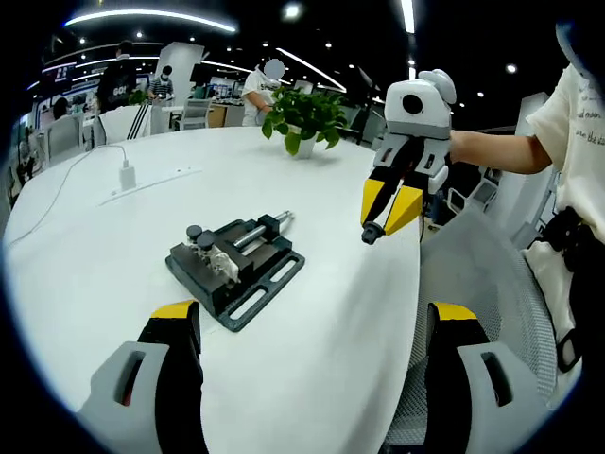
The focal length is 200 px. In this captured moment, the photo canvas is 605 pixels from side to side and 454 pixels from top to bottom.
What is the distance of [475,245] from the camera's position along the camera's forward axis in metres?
0.273

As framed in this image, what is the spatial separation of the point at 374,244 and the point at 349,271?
4.46 inches

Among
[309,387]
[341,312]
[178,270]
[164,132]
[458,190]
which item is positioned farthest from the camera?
[458,190]

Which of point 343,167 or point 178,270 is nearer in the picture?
point 178,270

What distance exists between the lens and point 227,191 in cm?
41.1

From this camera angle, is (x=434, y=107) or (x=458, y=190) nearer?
(x=434, y=107)

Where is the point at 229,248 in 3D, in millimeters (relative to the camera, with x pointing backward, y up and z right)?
(-210, -31, -91)

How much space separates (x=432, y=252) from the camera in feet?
1.226

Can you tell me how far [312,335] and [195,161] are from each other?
57.2 centimetres

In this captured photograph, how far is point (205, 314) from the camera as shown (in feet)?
0.574

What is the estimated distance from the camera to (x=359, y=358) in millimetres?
174

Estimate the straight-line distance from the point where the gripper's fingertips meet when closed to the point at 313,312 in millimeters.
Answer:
113

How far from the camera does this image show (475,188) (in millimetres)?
1494

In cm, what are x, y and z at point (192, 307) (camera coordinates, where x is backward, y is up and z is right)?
(-8.8, -4.7, -6.4)

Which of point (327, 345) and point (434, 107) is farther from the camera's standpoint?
point (327, 345)

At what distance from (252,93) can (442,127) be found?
1.658 meters

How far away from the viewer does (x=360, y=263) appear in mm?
319

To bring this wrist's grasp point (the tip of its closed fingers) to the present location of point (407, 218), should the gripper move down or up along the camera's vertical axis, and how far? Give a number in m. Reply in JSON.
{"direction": "up", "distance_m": 0.060}

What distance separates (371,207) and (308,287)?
138 millimetres

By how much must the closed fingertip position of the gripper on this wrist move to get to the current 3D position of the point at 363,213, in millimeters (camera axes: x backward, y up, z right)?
(-58, 65, 43)

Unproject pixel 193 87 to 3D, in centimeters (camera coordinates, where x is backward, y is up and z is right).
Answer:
(-333.5, 313.2, -275.4)

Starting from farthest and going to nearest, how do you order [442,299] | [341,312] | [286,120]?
[286,120] → [442,299] → [341,312]

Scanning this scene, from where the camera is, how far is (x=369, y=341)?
0.195m

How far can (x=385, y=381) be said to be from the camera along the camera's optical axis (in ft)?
0.495

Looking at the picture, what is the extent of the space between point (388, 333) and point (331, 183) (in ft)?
1.589

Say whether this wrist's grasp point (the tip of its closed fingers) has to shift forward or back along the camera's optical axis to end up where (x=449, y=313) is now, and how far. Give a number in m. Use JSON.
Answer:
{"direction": "back", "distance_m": 0.036}

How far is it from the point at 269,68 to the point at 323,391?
1.895 m
